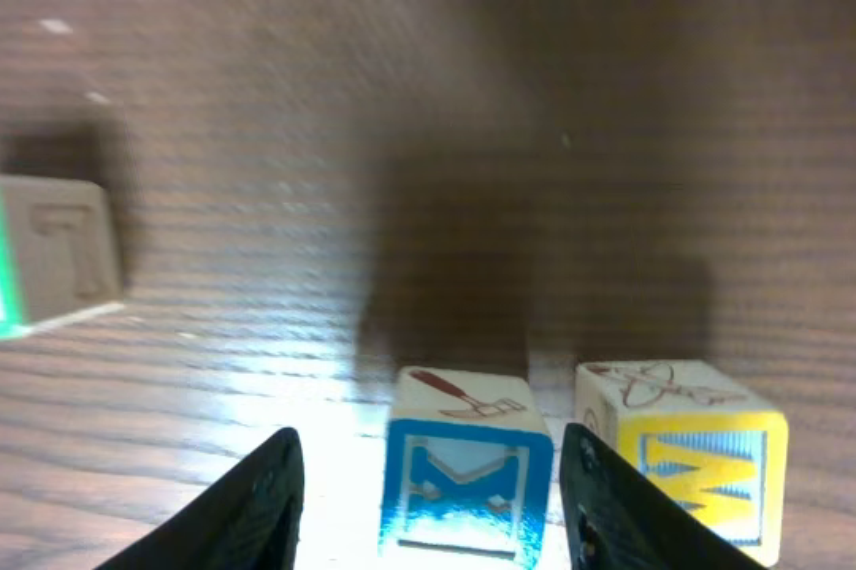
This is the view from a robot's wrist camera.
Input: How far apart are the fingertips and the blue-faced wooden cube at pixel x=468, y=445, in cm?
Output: 1.0cm.
